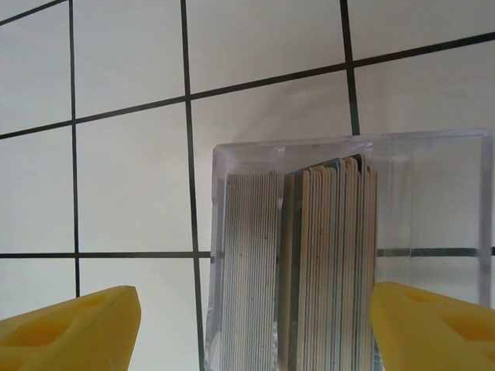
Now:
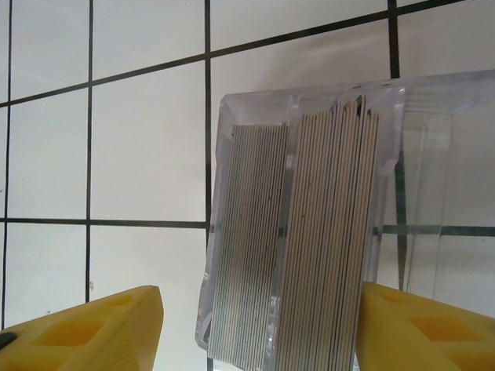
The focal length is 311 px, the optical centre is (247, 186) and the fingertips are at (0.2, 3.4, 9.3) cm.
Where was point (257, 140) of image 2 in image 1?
[251, 187]
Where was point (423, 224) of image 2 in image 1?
[395, 248]
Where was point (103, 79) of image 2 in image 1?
[86, 117]
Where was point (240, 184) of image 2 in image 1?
[238, 227]
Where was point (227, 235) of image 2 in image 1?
[230, 273]
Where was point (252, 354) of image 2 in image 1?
out of view
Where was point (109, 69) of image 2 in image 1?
[92, 108]
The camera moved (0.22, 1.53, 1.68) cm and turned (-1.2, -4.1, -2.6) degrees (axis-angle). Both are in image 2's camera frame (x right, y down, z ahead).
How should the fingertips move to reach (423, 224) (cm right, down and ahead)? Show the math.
Same point in image 1: (395, 248)
Lens distortion: small
Corrected for the turn = (395, 248) rotated by (1.2, 4.1, 2.6) degrees = (420, 251)
Shift in y = 251 - 224 = 27 px
Pixels from centre = 251 - 186 = 65 px
Depth = (focal length * move down - pixels from centre * move ahead) / shift = (311 * 1.53 - 65 * 1.68) / 27 = (475.83 - 109.2) / 27 = 366.63 / 27 = 13.6 cm
Right of the camera = (x - centre x) * depth / focal length = (423 - 247) * 13.6 / 311 = 7.7 cm
Down from the camera = (y - centre y) * depth / focal length = (224 - 186) * 13.6 / 311 = 1.7 cm
Offset = (right, down, depth) - fingertips = (7.7, 1.7, 13.6) - (0.2, 3.4, 9.3) = (7.5, -1.7, 4.3) cm
Would closing now pinch that exact spot? no
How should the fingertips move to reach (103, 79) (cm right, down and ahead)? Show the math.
Same point in image 1: (86, 117)
Lens distortion: small
Corrected for the turn = (86, 117) rotated by (1.2, 4.1, 2.6) degrees = (116, 106)
Shift in y = 106 - 79 = 27 px
Pixels from centre = 106 - 186 = -80 px
Depth = (focal length * move down - pixels from centre * move ahead) / shift = (311 * 1.53 - (-80) * 1.68) / 27 = (475.83 - (-134.4)) / 27 = 610.23 / 27 = 22.6 cm
Right of the camera = (x - centre x) * depth / focal length = (103 - 247) * 22.6 / 311 = -10.5 cm
Down from the camera = (y - centre y) * depth / focal length = (79 - 186) * 22.6 / 311 = -7.8 cm
Offset = (right, down, depth) - fingertips = (-10.5, -7.8, 22.6) - (0.2, 3.4, 9.3) = (-10.7, -11.2, 13.3) cm
Would closing now pinch that exact spot? no
